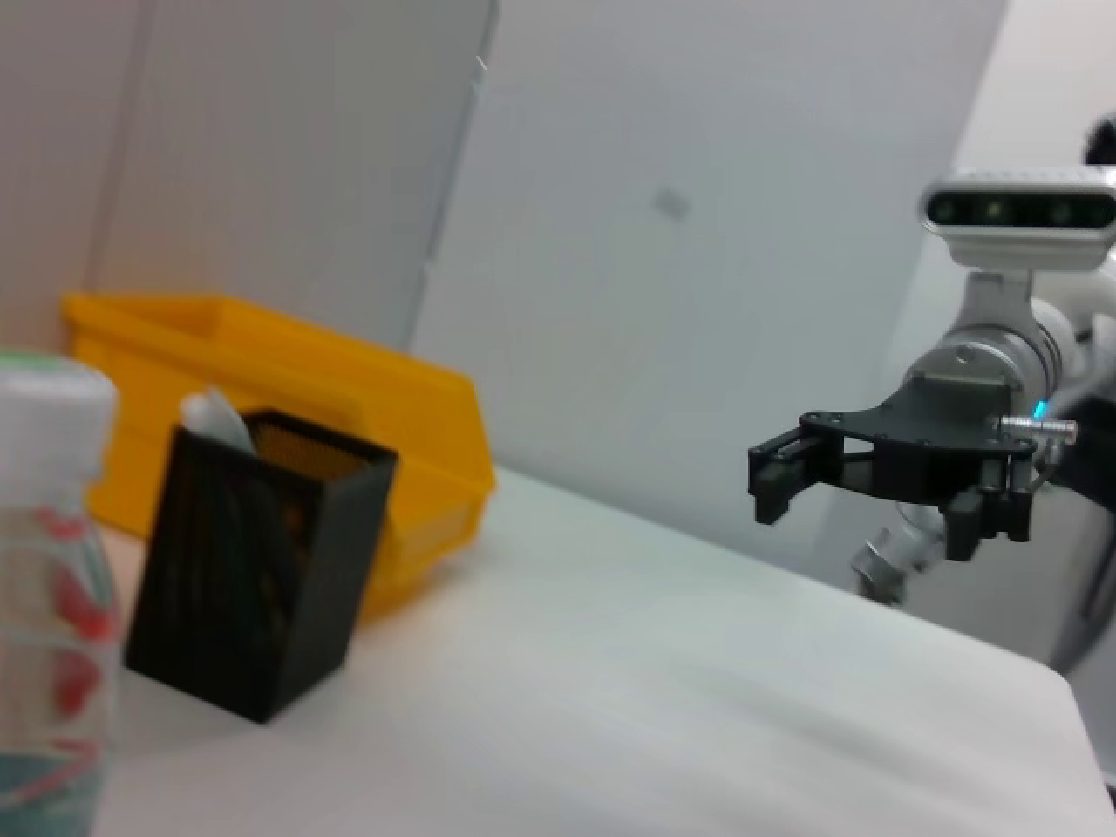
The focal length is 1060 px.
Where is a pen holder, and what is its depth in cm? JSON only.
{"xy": [265, 536], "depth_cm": 43.4}
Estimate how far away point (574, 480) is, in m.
0.957
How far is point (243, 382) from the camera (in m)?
0.548
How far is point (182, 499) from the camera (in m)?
0.440
